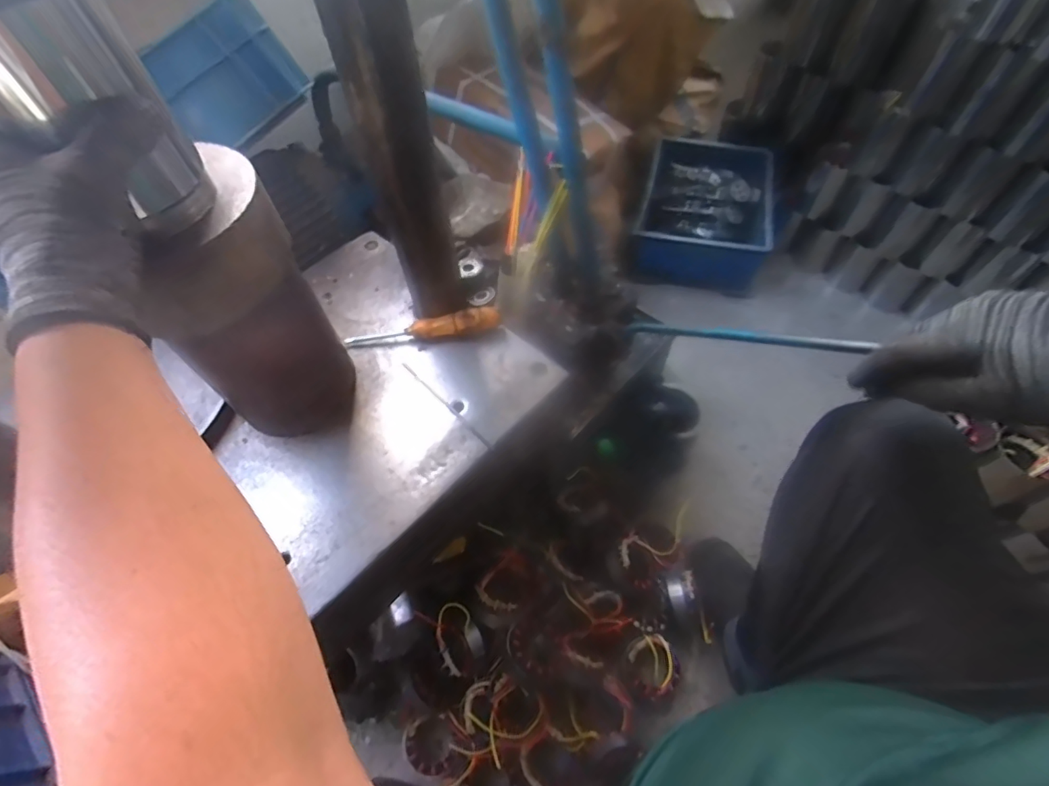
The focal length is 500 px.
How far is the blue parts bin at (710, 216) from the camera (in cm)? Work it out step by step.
Edge pixels: (701, 140), (701, 287)
True span across the view ≈ 36.9 cm
Span in the image = 287 − 140 = 147 px
Distance from the camera = focal length × true span ÷ span in the image = 500 × 36.9 ÷ 147 = 125.5 cm
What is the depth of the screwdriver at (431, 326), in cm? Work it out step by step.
Edge pixels: (344, 346), (499, 315)
True span across the view ≈ 19.1 cm
Span in the image = √((499 − 344)² + (346 − 315)²) = 158 px
Distance from the camera = focal length × true span ÷ span in the image = 500 × 19.1 ÷ 158 = 60.4 cm
